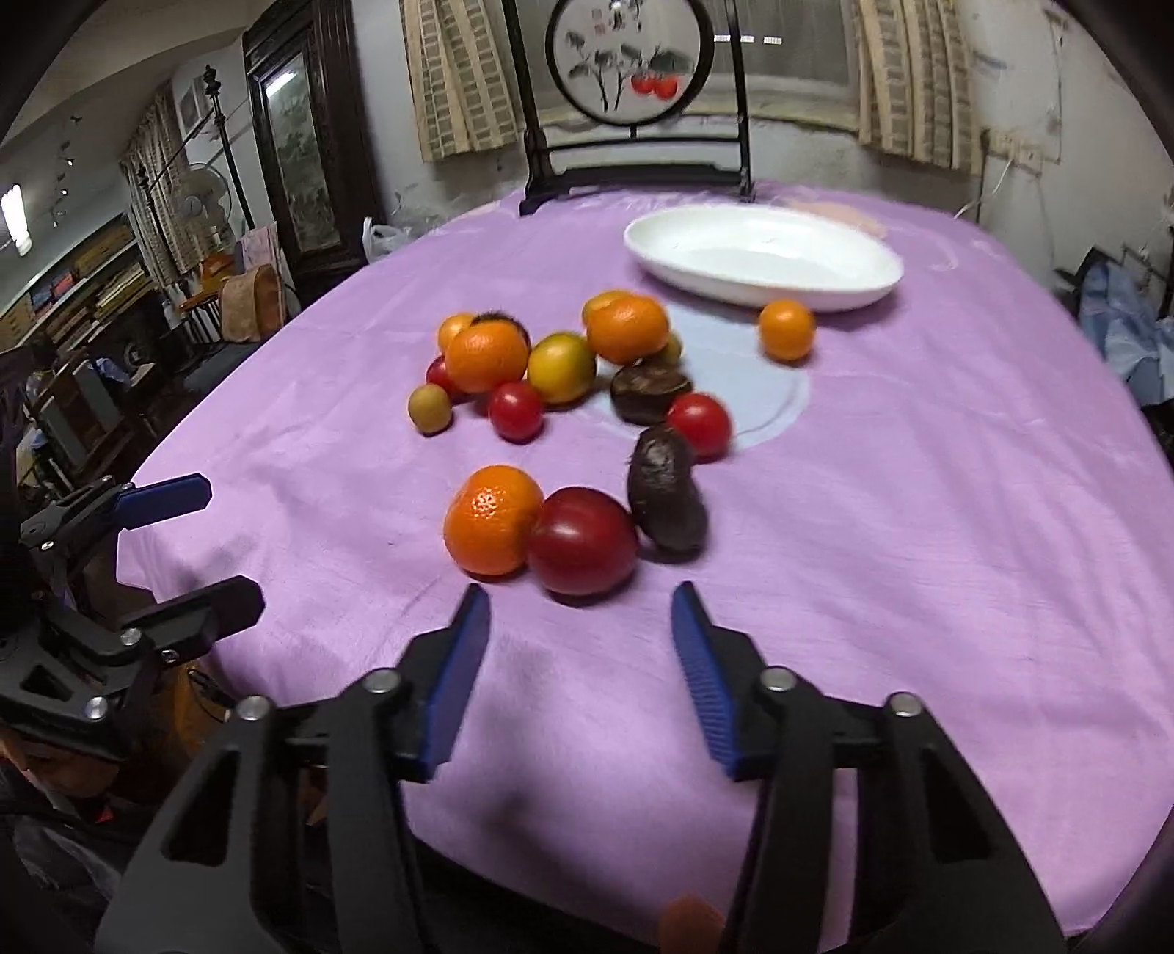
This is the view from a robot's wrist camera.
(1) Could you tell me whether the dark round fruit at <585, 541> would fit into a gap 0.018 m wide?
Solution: no
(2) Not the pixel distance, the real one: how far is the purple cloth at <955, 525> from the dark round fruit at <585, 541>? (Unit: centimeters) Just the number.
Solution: 16.3
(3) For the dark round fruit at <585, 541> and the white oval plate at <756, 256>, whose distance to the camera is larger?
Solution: white oval plate
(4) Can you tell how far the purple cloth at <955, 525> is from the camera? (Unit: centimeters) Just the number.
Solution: 14.7
